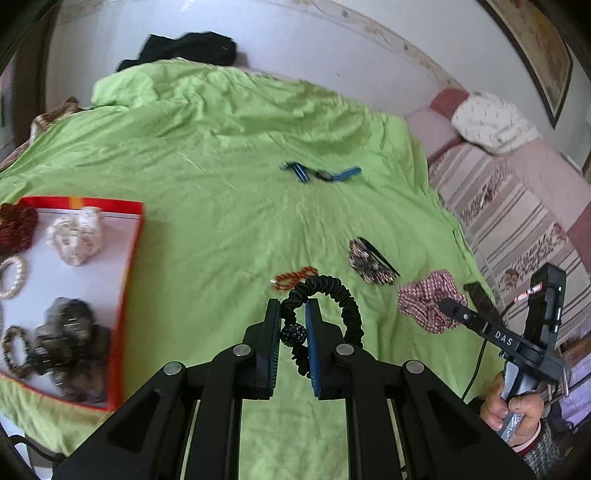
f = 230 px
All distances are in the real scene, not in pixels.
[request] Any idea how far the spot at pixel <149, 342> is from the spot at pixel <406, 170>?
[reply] 74.4 cm.
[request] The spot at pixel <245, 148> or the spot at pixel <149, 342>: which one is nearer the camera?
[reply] The spot at pixel <149, 342>.
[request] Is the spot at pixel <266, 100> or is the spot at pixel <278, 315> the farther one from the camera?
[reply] The spot at pixel <266, 100>.
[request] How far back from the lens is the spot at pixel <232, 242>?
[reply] 31.4 cm.
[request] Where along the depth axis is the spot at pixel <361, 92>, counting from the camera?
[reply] 77.3 cm.
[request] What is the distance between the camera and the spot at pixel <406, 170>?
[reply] 62.1 cm.
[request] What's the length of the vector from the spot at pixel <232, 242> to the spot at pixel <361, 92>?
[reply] 88.2 cm.
